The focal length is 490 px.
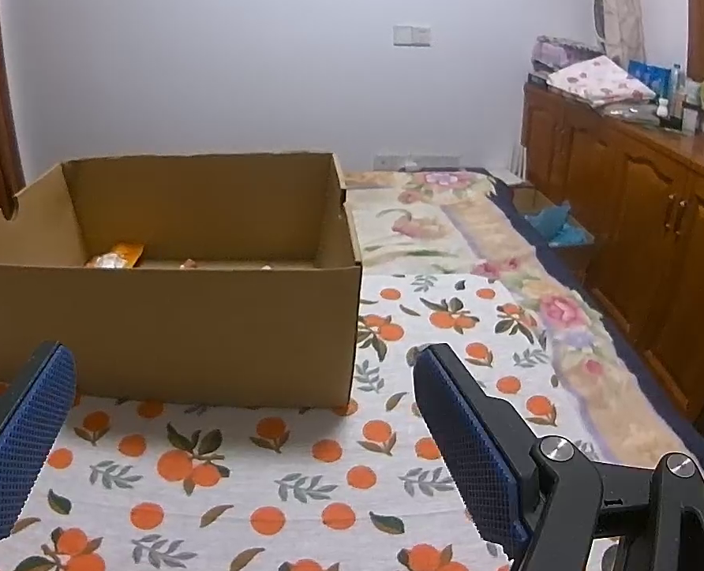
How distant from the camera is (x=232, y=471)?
30.0 cm

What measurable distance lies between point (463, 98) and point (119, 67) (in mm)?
1645

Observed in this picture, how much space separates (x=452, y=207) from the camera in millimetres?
1384

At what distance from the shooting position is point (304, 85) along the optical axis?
205.7cm

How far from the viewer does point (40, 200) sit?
41.0cm

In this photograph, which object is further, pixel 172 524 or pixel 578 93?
pixel 578 93

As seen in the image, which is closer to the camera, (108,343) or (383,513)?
(383,513)

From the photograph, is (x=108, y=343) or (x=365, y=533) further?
(x=108, y=343)

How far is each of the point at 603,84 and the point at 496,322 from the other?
1.628m

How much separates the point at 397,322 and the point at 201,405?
195mm

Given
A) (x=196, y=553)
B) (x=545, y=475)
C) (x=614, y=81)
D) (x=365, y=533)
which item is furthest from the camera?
(x=614, y=81)

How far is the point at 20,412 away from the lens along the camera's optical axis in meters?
0.076

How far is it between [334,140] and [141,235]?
1.827 metres

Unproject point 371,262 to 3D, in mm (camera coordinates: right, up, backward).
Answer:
(44, 52, -1110)

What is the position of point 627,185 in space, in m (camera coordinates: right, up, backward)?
(0.983, 0.297, -1.479)

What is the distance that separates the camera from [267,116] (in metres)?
2.112

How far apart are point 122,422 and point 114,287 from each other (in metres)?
0.113

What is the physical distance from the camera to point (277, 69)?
6.556 ft

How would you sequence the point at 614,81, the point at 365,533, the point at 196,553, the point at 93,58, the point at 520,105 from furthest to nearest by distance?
the point at 520,105 → the point at 93,58 → the point at 614,81 → the point at 365,533 → the point at 196,553

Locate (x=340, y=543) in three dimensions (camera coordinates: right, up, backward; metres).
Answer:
(0.001, -0.154, -0.260)

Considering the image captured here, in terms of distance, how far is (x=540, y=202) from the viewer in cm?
207.5

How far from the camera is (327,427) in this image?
0.342m

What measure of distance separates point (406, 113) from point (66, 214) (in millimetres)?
1954
